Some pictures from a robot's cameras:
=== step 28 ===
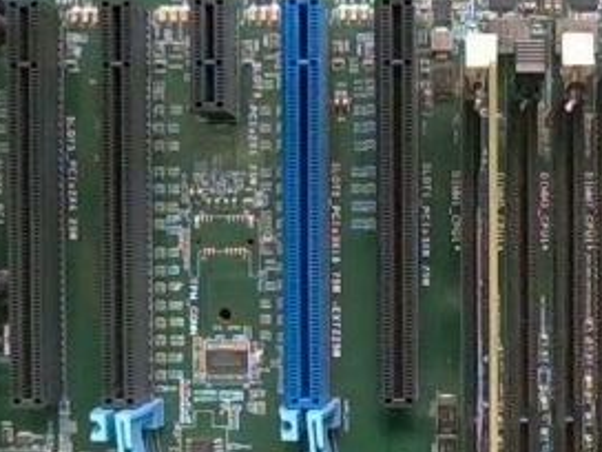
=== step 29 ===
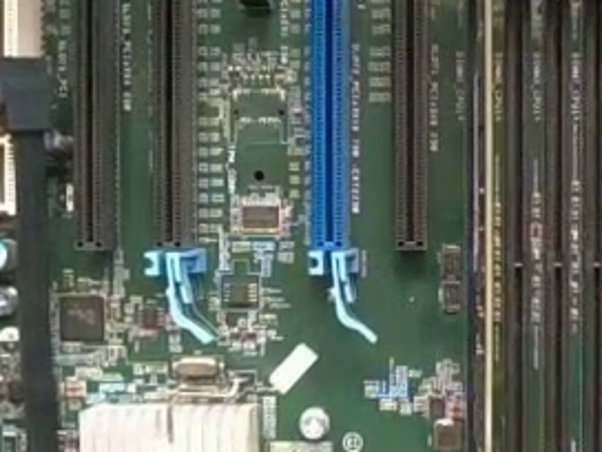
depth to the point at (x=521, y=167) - 222 mm.
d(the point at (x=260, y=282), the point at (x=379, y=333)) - 34 mm.
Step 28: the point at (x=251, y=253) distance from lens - 204 mm.
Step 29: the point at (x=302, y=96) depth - 233 mm.
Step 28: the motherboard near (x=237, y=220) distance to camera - 204 mm.
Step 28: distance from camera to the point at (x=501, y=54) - 190 mm.
